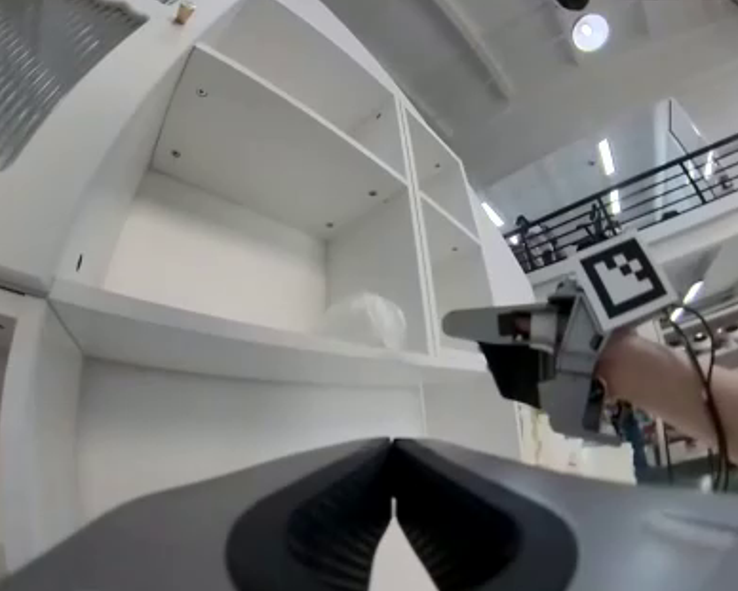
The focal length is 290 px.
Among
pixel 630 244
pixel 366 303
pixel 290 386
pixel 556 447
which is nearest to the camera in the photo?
pixel 630 244

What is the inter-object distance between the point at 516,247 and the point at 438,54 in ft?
10.923

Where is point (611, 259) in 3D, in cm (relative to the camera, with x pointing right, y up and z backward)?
(18.3, 2.8, -17.5)

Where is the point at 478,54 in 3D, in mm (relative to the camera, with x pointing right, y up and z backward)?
(1662, 3782, -3501)

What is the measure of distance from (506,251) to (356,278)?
5.572 ft

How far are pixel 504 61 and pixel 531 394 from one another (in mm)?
5354

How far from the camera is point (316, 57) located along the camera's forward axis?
0.520m

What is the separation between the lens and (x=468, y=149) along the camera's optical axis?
484.1 centimetres

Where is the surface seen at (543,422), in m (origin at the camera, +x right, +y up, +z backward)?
(0.852, -0.633, -1.207)

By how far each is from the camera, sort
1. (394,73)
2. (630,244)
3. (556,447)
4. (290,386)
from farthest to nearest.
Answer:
(394,73) > (556,447) > (290,386) > (630,244)

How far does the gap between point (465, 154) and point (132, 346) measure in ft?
18.940

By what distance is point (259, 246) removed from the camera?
0.522m

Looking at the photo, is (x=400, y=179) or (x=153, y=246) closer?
(x=153, y=246)

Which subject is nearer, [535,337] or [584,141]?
[535,337]

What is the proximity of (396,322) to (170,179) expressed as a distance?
0.451m

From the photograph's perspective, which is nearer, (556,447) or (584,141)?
(556,447)

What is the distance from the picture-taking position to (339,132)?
397 millimetres

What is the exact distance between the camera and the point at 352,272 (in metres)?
0.551

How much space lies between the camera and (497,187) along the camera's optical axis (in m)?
5.244

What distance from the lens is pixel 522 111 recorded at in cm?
403.4

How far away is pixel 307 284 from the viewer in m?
0.576

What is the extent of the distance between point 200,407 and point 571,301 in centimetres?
46.2

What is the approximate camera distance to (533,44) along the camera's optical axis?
3.135 meters
